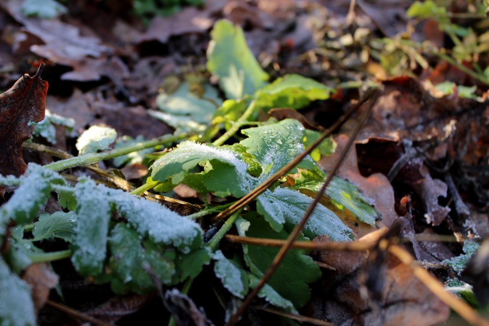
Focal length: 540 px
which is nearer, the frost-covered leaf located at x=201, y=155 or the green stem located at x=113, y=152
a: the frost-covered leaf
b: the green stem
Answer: a
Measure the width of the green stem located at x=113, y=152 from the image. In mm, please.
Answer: 3 mm
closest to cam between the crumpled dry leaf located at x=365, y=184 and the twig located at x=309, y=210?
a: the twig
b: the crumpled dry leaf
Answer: a
